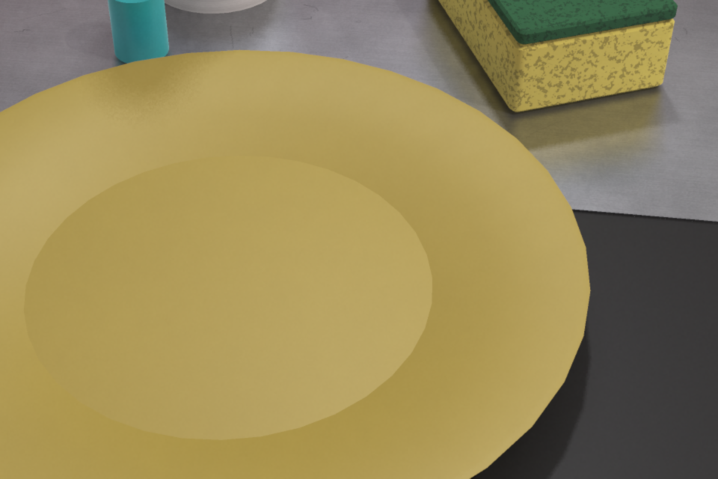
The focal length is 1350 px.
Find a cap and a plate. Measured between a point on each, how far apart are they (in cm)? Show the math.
Cap: pixel (138, 29), depth ≈ 53.4 cm
Plate: pixel (274, 275), depth ≈ 44.8 cm
Offset across the image ≈ 11.2 cm
Depth offset = 53.4 - 44.8 = 8.6 cm
Distance = √(offset across the image² + depth offset²) = √(11.2² + 8.6²) = 14.1 cm
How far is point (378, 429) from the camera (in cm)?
39.3
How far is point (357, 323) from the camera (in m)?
0.43
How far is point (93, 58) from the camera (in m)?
0.55
